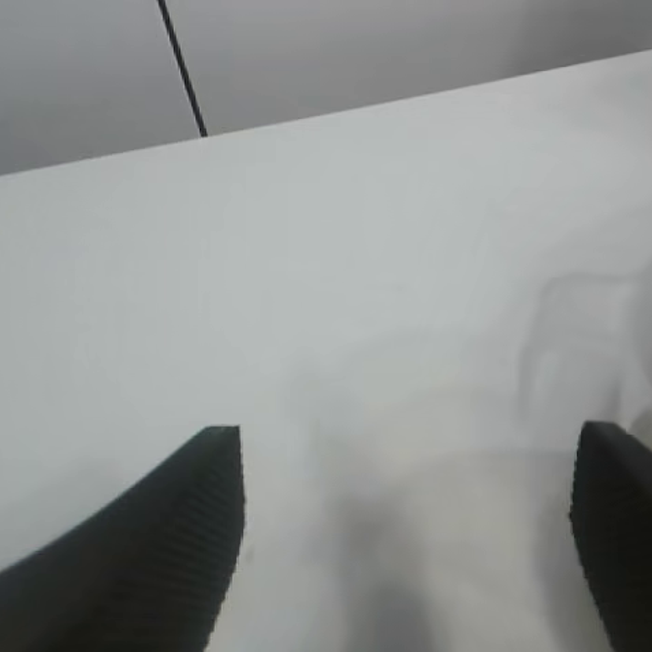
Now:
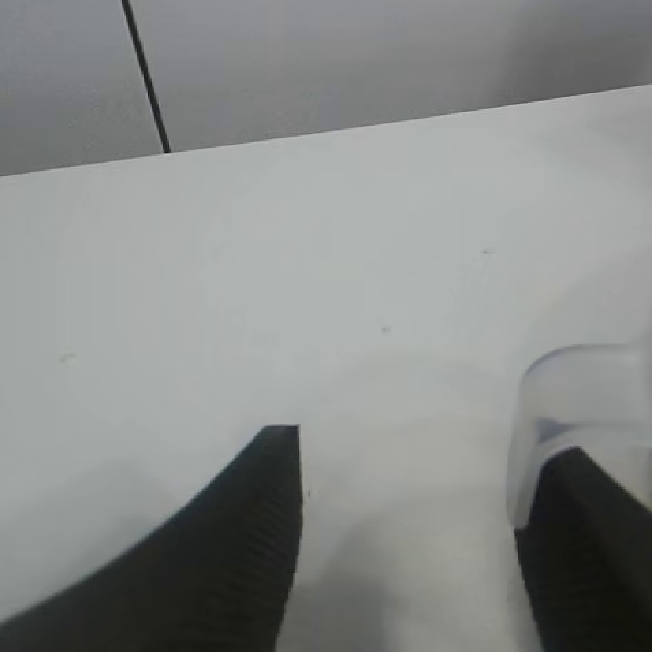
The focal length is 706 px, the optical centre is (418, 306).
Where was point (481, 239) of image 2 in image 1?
[495, 208]
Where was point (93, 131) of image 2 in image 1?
[137, 122]
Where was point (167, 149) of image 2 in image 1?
[204, 135]
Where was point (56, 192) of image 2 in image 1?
[106, 179]
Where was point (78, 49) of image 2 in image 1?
[120, 46]
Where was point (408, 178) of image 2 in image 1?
[427, 153]
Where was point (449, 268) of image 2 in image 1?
[464, 236]
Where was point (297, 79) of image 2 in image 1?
[322, 63]
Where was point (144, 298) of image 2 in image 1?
[188, 272]
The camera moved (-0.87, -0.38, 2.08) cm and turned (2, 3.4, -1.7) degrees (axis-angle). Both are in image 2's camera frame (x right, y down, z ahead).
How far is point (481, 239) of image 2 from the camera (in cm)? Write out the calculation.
Same point in image 1: (495, 208)
Lens distortion: small
Without the rotation = (495, 208) rotated by (-2, -3.4, 1.7) degrees = (455, 235)
Disparity in x = 455 - 481 = -26 px
Pixels from centre = 455 - 418 = 37 px
Depth = (focal length * move right - pixels from centre * move ahead) / disparity = (706 * (-0.87) - 37 * 2.08) / (-26) = (-614.22 - 76.96) / (-26) = -691.18 / (-26) = 26.6 cm
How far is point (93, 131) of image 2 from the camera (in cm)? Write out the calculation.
Same point in image 1: (137, 122)
Lens distortion: small
Without the rotation = (137, 122) rotated by (-2, -3.4, 1.7) degrees = (95, 135)
Disparity in y = 135 - 131 = 4 px, too small to triangulate
Depth ≈ 34.8 cm
